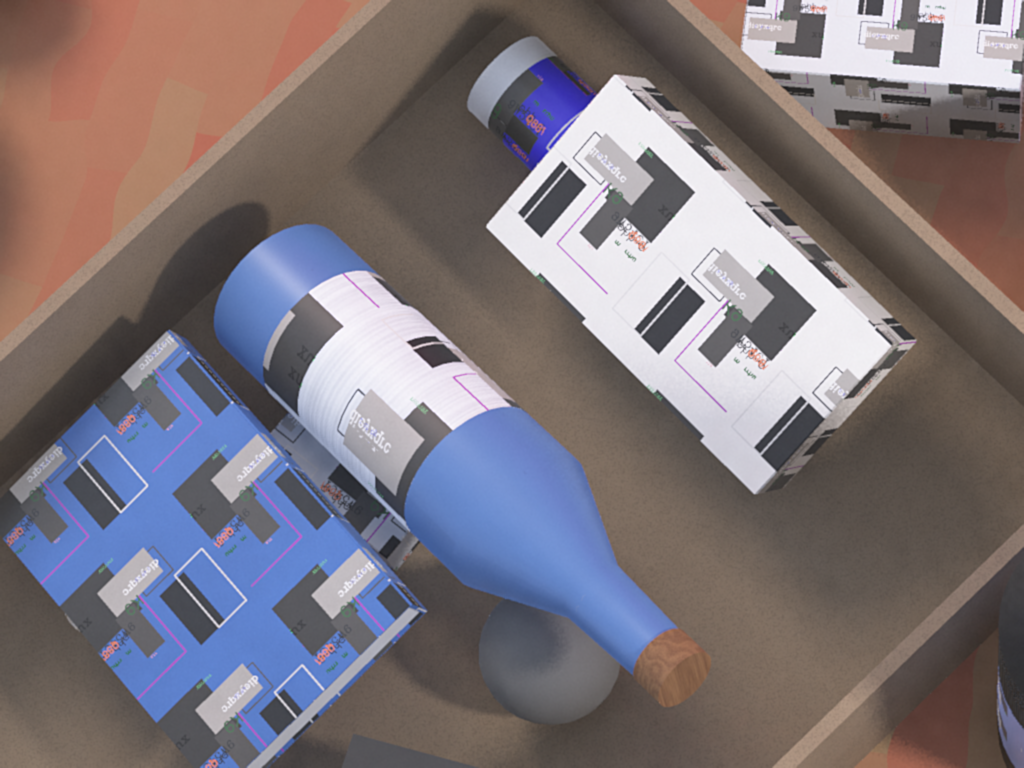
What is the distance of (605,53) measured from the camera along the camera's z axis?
174.0 cm

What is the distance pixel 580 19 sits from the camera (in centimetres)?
174.6

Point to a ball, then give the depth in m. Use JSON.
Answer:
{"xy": [543, 664], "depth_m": 1.592}

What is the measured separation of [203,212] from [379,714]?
25.4 centimetres

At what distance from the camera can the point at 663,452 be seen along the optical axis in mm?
1679

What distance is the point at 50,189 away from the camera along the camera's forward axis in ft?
5.78

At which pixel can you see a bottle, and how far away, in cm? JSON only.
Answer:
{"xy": [441, 446], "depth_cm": 155.2}

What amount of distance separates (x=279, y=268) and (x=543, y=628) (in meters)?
0.21

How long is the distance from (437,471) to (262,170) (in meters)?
0.21

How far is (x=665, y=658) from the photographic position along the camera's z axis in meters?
1.50

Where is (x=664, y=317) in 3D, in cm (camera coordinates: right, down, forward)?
(7.1, -3.1, 161.8)

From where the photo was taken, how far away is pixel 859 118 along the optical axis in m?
1.70

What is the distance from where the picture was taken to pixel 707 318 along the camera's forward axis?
161.0 cm

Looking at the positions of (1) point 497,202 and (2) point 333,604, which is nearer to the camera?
(2) point 333,604

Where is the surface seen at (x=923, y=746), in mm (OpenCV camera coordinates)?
(192, 170, 1626)

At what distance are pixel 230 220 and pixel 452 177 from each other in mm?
119

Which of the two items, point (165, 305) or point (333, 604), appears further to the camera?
point (165, 305)

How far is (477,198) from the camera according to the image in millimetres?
1727
